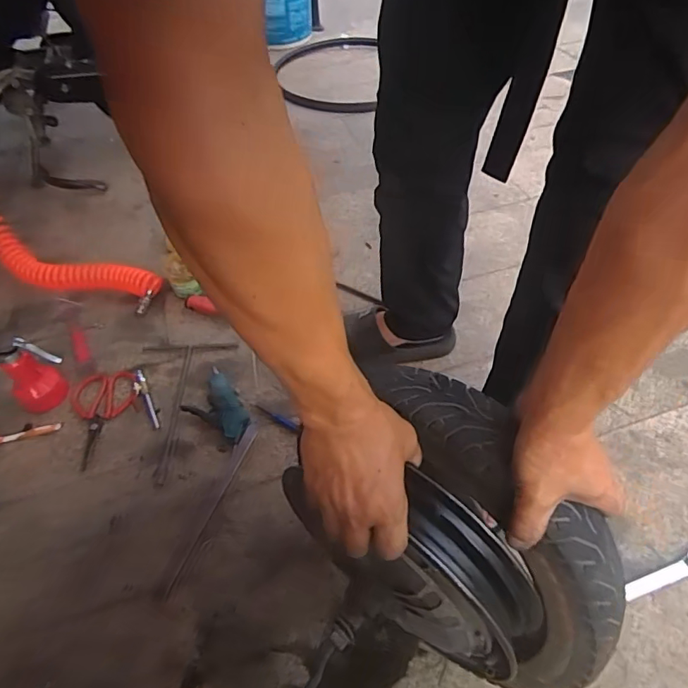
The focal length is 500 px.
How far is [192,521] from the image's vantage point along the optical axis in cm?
72.3

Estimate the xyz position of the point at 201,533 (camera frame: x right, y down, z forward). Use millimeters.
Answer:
(-197, 263, 698)

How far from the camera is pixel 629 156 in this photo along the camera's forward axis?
1.302 feet

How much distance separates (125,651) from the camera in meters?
0.635

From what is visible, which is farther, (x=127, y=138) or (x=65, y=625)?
(x=65, y=625)

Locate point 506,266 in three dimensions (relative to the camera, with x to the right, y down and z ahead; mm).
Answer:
(331, -157, 1024)

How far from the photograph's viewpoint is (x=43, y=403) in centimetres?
84.9

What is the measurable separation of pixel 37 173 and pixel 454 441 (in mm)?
1381

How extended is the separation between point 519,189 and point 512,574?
994 millimetres

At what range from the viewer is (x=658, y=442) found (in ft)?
2.540

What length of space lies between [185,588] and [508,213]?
3.248 ft

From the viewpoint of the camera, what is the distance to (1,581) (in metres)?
0.679

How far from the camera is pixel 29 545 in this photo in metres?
0.705

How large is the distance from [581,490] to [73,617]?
2.138 ft

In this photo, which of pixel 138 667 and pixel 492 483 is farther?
pixel 138 667

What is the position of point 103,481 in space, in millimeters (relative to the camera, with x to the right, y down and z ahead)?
(-363, 208, 761)

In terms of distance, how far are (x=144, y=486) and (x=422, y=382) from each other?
51.8 cm

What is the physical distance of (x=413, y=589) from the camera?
1.316 ft

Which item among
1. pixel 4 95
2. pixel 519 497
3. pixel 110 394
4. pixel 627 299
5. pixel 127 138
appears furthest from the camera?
pixel 4 95

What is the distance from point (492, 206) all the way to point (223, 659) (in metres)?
1.035

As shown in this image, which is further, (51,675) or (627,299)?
(51,675)

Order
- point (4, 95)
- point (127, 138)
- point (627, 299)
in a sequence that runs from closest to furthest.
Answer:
point (127, 138) → point (627, 299) → point (4, 95)

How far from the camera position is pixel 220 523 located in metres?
0.710
